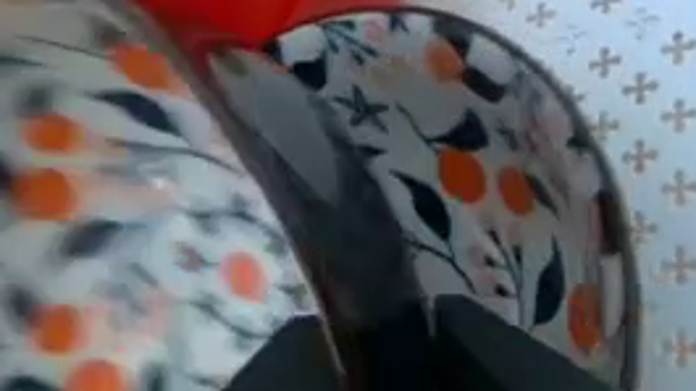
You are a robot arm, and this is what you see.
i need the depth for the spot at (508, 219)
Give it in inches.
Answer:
5.1
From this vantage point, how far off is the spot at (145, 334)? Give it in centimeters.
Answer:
15.6
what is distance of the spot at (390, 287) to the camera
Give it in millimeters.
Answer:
91
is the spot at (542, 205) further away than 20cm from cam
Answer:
No.
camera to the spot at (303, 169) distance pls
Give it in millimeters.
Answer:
88
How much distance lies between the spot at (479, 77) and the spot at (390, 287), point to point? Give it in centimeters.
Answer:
6.4
